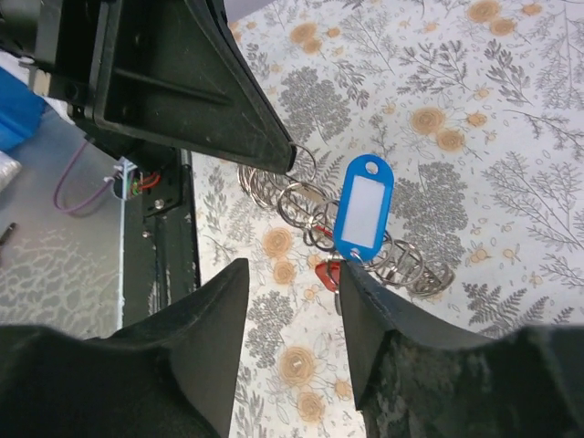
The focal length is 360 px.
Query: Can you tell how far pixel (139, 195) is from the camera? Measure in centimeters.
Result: Roughly 57.0 cm.
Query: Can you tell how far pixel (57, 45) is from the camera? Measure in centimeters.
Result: Roughly 13.4 cm.
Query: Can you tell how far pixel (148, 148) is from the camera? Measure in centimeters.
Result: Roughly 52.7 cm.
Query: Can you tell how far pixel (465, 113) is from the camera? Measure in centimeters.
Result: Roughly 42.2 cm.
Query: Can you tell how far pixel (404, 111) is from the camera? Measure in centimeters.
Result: Roughly 45.4 cm.
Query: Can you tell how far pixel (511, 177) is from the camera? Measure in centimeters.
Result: Roughly 37.5 cm.
